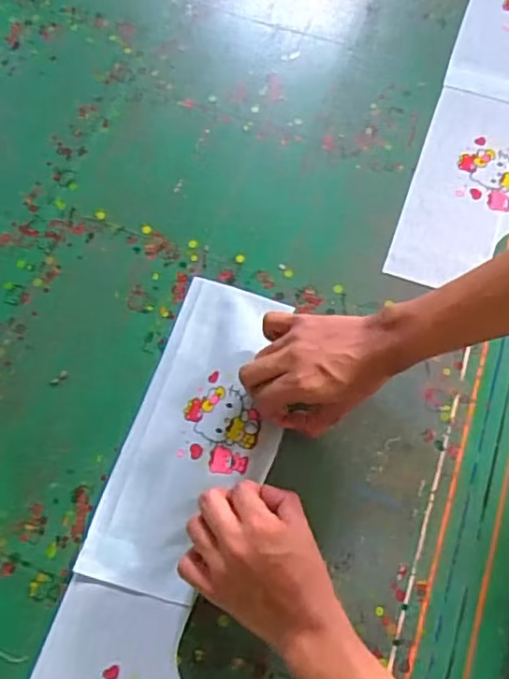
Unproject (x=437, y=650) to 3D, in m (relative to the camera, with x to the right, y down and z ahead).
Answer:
(0.158, 0.266, 0.531)

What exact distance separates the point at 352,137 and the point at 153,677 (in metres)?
0.604

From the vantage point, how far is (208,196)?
0.709m

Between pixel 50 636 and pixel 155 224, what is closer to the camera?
pixel 50 636

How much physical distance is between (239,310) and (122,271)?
142 millimetres

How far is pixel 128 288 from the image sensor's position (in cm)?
67.5

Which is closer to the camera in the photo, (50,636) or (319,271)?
(50,636)

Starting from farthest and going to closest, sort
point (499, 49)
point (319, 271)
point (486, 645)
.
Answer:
point (499, 49), point (319, 271), point (486, 645)

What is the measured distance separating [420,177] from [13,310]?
48.3 cm

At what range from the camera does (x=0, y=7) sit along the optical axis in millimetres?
856

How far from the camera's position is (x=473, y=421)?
598 millimetres

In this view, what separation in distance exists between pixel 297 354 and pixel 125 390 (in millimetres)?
197

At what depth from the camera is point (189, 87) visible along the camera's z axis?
0.769 meters

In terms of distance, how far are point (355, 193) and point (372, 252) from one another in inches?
3.23

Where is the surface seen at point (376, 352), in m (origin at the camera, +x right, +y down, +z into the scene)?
(0.109, 0.010, 0.538)

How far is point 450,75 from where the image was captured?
74.9 cm

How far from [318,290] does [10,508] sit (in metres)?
0.372

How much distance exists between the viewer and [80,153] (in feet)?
2.452

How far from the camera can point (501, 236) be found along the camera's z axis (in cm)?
66.8

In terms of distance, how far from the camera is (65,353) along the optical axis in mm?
651

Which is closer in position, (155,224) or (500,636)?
(500,636)

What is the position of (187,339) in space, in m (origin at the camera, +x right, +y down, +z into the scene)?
(-0.069, -0.002, 0.649)

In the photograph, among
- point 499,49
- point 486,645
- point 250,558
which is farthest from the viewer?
point 499,49
